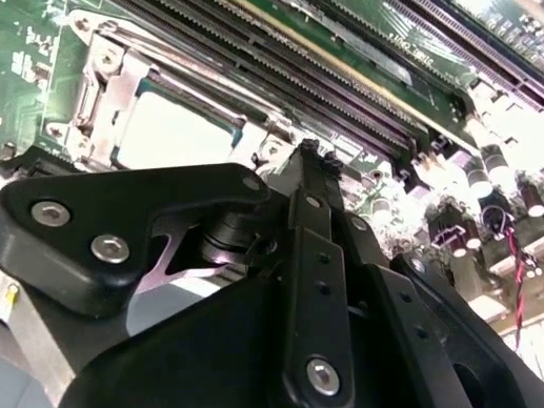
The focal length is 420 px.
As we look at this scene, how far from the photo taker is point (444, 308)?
10.3cm

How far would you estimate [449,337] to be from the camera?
0.10 meters

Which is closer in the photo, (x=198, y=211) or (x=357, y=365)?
(x=357, y=365)

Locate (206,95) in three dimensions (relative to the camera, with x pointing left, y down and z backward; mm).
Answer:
(24, -40, -155)

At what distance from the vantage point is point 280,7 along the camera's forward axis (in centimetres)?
10.8

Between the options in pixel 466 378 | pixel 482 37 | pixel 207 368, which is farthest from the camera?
pixel 482 37

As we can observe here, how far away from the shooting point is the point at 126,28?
143 millimetres

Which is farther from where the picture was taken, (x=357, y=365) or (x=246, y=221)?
(x=246, y=221)

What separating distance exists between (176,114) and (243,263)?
0.240 ft

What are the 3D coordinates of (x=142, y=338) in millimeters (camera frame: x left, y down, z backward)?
(20, 21, -65)

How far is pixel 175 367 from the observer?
0.06m

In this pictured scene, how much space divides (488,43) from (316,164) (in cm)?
6.4

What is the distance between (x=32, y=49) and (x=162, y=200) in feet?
0.36

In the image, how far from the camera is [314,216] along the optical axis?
0.11m

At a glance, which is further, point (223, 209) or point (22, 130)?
point (22, 130)

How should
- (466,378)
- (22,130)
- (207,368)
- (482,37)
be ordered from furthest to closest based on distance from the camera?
1. (22,130)
2. (482,37)
3. (466,378)
4. (207,368)

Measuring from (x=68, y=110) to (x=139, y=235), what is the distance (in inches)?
4.74

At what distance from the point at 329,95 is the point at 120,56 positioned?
7.5 cm

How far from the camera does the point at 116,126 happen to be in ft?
0.55

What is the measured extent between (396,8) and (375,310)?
86 millimetres

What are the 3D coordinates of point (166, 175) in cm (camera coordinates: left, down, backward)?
(2.5, -0.7, -9.9)

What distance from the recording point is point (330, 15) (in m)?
0.13

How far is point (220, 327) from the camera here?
0.235 ft
